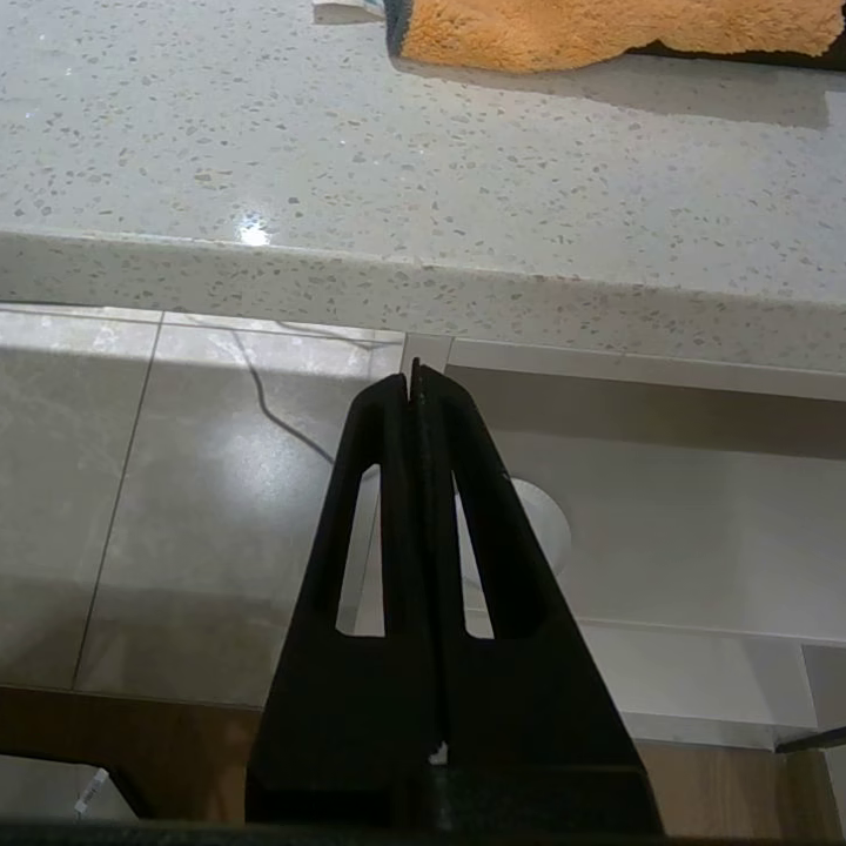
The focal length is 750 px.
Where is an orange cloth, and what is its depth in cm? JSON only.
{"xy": [525, 37], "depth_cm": 29.2}
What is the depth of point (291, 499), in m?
1.181
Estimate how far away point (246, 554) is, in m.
1.151
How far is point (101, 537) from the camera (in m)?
1.145
